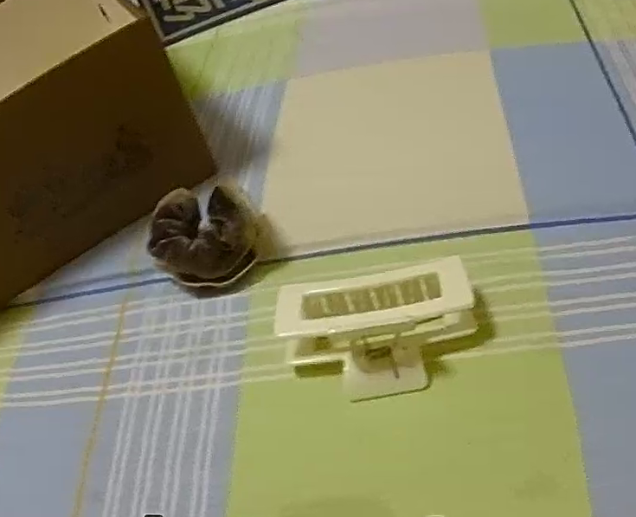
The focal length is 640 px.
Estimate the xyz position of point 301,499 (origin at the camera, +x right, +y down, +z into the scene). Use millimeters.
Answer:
(-6, 98, 253)

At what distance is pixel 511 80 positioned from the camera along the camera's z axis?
41.0 centimetres

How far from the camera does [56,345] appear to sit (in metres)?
0.349

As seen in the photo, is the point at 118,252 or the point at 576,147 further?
the point at 118,252

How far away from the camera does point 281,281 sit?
338 mm

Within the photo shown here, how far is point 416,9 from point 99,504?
430 mm

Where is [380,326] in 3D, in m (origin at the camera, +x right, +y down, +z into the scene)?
(0.026, 0.028, 0.268)

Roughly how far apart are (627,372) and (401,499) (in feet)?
0.373

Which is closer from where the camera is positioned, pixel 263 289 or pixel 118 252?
pixel 263 289

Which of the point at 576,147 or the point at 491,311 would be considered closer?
the point at 491,311

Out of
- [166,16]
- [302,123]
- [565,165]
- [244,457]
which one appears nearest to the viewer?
[244,457]

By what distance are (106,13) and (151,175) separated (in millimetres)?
194

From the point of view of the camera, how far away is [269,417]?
0.283 meters

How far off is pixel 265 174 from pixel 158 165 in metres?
0.065

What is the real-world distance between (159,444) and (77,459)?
46mm

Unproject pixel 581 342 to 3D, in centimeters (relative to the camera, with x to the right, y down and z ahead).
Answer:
(11.9, 3.4, 27.3)

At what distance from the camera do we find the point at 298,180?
38.8 cm

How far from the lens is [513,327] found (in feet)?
0.939

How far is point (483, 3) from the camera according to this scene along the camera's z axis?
48.9 centimetres

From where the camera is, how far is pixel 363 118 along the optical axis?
0.414 metres

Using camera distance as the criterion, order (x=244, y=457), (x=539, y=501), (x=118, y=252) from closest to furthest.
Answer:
1. (x=539, y=501)
2. (x=244, y=457)
3. (x=118, y=252)

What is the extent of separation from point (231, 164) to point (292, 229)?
3.12 inches

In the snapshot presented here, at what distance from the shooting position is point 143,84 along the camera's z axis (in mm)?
346
